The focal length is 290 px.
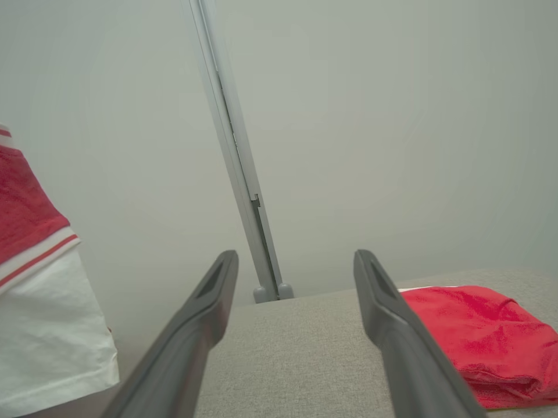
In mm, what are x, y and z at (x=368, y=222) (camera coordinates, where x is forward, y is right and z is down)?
(730, 230, 34)

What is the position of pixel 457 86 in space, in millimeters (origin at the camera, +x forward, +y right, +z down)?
(633, 393, -269)

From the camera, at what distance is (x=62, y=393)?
21.9 cm

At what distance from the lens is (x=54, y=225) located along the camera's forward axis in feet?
0.73

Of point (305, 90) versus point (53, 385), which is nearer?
point (53, 385)

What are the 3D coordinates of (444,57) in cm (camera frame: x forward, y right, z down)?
(62.2, 35.5, -32.6)

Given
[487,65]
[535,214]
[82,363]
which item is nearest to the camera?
[82,363]

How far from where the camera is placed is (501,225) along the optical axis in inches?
27.28

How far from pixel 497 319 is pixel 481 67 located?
0.57 m

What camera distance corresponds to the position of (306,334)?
0.36 meters

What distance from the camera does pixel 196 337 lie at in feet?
0.23

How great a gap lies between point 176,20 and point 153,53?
0.288ft

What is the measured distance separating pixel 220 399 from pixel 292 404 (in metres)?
0.08

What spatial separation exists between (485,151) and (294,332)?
0.62 m

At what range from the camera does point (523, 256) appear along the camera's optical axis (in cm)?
70.5

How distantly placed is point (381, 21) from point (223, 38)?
1.110 ft

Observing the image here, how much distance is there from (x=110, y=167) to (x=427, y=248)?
0.84 metres

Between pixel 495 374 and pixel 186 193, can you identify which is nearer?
pixel 495 374

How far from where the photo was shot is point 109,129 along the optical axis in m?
0.73

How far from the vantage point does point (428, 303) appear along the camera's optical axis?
0.31 metres

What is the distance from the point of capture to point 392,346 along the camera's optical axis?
0.224ft

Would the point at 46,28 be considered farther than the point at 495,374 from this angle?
Yes

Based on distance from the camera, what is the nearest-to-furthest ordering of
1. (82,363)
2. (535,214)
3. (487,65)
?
(82,363)
(487,65)
(535,214)
